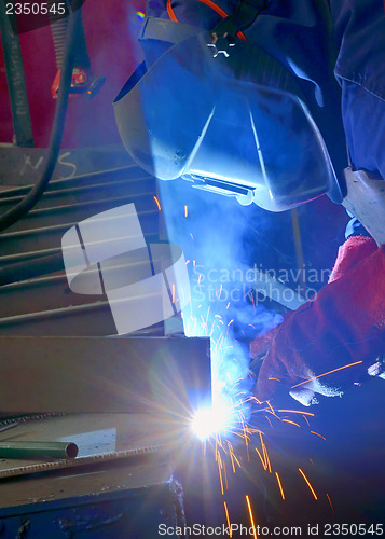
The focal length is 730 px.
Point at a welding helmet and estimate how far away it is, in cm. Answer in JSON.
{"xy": [224, 125], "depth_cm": 89.3}
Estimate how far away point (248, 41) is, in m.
0.84
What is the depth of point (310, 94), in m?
0.86
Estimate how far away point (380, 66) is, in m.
0.75
